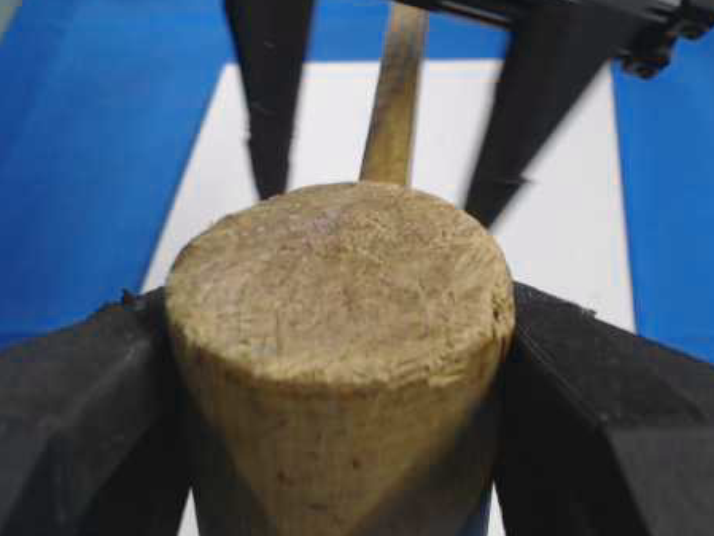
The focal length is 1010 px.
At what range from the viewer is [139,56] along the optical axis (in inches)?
24.31

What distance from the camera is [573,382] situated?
0.352ft

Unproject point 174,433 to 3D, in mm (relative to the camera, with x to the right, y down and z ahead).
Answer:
(-24, 22, 134)

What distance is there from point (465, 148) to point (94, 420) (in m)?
0.43

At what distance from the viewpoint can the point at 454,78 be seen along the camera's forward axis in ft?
1.85

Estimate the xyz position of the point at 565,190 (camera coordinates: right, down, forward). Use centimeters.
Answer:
(10.0, -3.8, 49.0)

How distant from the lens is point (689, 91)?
537 millimetres

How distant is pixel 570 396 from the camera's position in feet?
0.35

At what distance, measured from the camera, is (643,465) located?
0.09 meters

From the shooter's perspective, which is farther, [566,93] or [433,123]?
[433,123]

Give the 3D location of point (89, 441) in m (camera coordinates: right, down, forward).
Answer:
(-0.027, 0.017, 0.100)

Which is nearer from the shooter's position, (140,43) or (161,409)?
(161,409)

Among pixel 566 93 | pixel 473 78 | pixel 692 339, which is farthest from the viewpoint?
pixel 473 78

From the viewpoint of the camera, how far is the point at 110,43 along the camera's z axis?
2.072 feet

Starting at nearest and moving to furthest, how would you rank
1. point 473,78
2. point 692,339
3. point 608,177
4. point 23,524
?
1. point 23,524
2. point 692,339
3. point 608,177
4. point 473,78

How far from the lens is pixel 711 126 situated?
516 mm

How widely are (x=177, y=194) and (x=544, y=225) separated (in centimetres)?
18.7

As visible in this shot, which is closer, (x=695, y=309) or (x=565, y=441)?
(x=565, y=441)

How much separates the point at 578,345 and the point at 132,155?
0.46 meters

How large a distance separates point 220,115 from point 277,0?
1.189 feet

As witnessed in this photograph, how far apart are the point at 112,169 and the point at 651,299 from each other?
0.29 meters

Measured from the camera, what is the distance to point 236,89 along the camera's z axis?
58.0 cm
